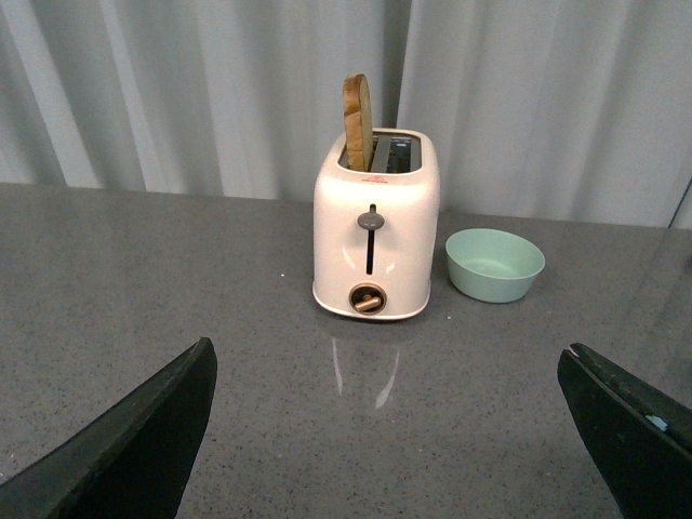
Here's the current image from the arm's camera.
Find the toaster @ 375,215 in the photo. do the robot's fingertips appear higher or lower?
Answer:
lower
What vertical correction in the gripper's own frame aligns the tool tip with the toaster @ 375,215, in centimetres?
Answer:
down by 8 centimetres
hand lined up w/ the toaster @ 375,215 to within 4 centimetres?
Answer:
no
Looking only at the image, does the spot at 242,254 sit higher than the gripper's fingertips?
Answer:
yes
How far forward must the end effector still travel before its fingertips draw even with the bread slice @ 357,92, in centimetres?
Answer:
38 centimetres
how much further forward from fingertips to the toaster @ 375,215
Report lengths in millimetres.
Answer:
279 millimetres
